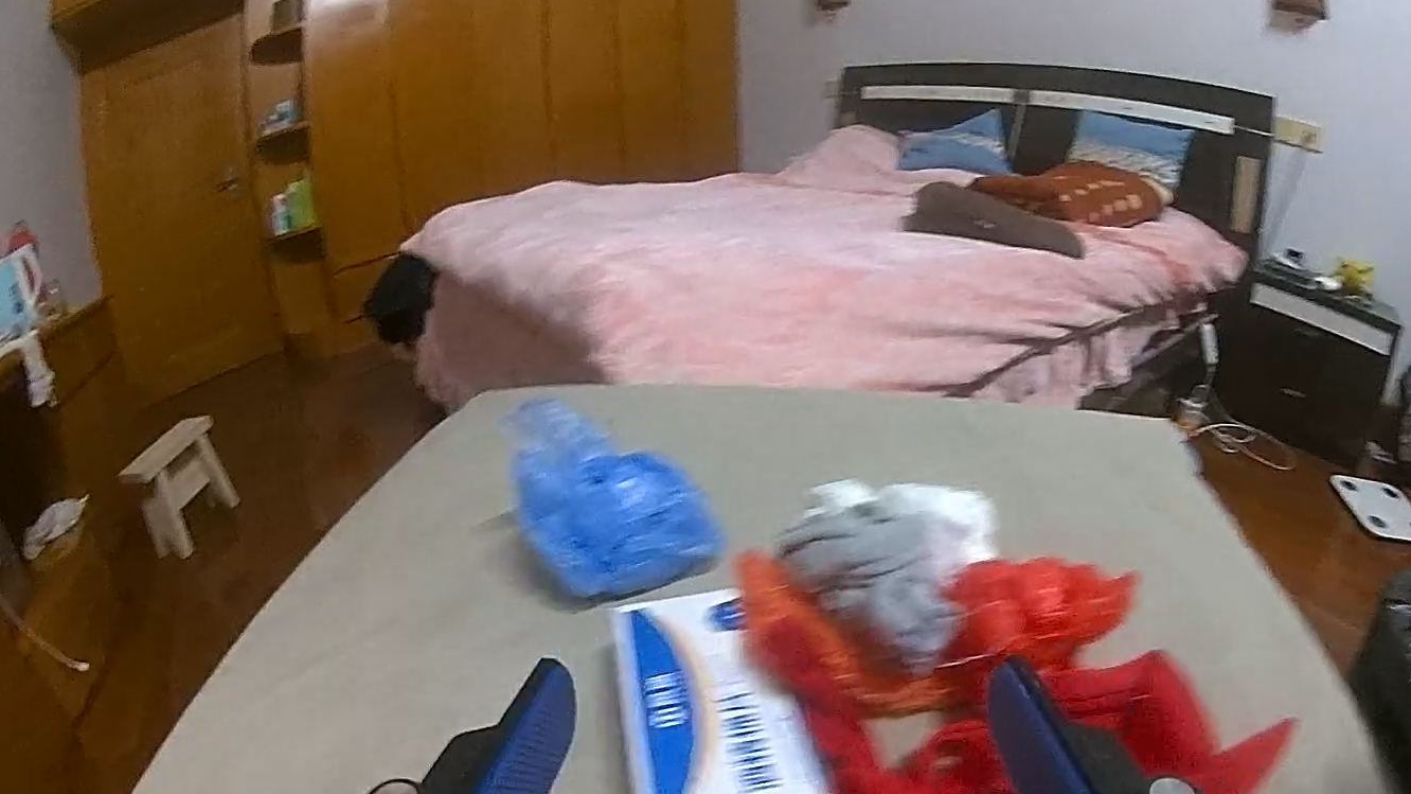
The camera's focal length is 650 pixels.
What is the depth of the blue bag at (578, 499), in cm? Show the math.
Real span ≈ 8.0 cm
Edges: (515, 521), (678, 466)
Span in pixels = sqrt((678 - 515)^2 + (521 - 466)^2) = 172 px
Depth = focal length * real span / span in pixels = 650 * 8.0 / 172 = 30.2 cm
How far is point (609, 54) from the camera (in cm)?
262.8
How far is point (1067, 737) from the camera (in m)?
0.09
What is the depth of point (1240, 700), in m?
0.22
